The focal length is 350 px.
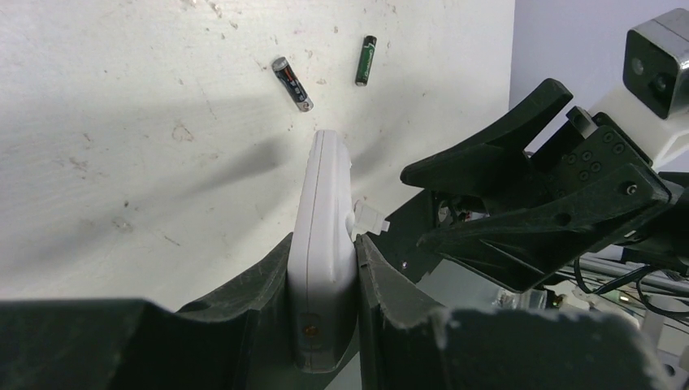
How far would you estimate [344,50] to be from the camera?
0.295 meters

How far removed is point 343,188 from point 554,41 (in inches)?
27.40

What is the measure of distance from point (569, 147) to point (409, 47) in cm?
20.3

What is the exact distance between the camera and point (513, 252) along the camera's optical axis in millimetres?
218

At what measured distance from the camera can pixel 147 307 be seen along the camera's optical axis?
1.45 inches

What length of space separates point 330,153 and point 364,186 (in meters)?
0.185

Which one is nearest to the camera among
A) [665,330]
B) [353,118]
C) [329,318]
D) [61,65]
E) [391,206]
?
[329,318]

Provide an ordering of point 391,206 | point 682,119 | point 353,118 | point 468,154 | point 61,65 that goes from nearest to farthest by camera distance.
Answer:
point 61,65
point 682,119
point 468,154
point 353,118
point 391,206

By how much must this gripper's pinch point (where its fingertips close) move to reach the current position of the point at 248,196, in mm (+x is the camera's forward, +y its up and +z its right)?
(95, 19, -60)

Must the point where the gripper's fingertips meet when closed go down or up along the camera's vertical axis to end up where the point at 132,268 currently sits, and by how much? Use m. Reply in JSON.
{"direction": "down", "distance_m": 0.021}

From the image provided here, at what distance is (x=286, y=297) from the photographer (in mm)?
99

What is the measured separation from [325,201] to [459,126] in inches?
16.80

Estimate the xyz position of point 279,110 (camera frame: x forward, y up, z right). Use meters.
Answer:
(0.253, 0.064, -0.045)

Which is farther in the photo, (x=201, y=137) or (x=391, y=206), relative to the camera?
(x=391, y=206)

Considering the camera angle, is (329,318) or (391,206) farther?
(391,206)

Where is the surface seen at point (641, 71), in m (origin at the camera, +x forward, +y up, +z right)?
(0.190, 0.070, 0.163)

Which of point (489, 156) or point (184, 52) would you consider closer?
point (184, 52)

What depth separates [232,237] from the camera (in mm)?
241

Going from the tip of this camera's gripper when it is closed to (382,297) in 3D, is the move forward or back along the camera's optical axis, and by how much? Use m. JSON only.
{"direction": "back", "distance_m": 0.070}

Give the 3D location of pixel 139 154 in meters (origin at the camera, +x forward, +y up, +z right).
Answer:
(0.186, 0.024, -0.108)

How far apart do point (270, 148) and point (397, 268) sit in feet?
0.816

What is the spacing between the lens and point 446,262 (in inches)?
22.10

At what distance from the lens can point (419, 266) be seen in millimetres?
480

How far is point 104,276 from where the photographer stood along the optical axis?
0.600ft

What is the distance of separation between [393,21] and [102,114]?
27.2 centimetres

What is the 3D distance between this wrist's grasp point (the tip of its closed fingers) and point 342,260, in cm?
4.2

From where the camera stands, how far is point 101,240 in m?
0.179
